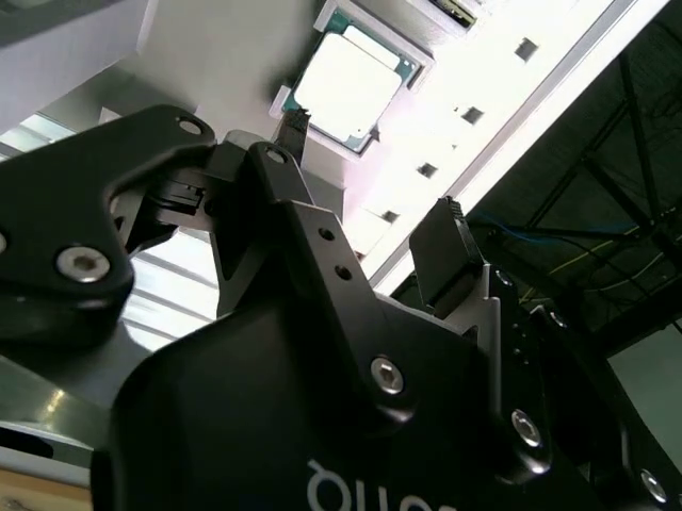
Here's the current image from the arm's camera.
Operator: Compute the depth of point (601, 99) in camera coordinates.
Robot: 100.9cm
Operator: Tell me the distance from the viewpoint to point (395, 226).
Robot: 28.0cm
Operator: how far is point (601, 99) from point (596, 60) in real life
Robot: 98.6cm
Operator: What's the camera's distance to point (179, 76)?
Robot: 21.3cm
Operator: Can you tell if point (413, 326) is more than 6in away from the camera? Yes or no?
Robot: No
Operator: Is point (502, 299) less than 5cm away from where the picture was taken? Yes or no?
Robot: No
